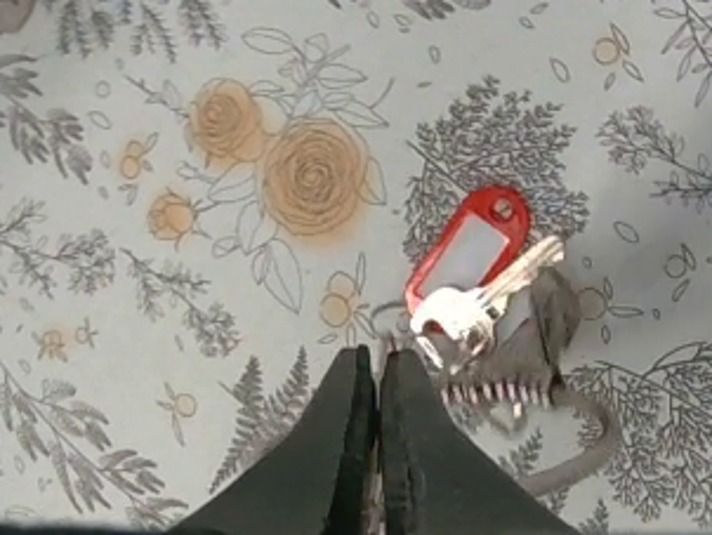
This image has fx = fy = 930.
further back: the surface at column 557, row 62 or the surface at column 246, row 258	surface at column 246, row 258
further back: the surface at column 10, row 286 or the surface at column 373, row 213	surface at column 10, row 286
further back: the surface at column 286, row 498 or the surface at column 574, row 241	surface at column 574, row 241
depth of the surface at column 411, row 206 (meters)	0.284
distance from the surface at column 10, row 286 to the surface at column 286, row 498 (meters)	0.296
